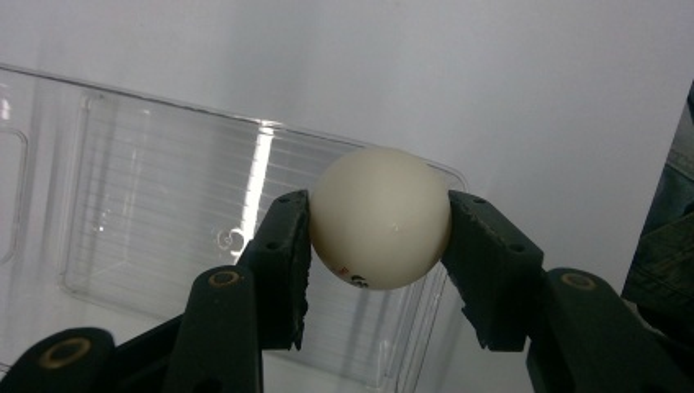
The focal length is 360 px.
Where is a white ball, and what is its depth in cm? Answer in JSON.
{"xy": [378, 226], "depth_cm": 7.6}
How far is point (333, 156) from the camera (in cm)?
23.1
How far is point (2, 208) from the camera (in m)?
0.272
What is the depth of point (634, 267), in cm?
33.0
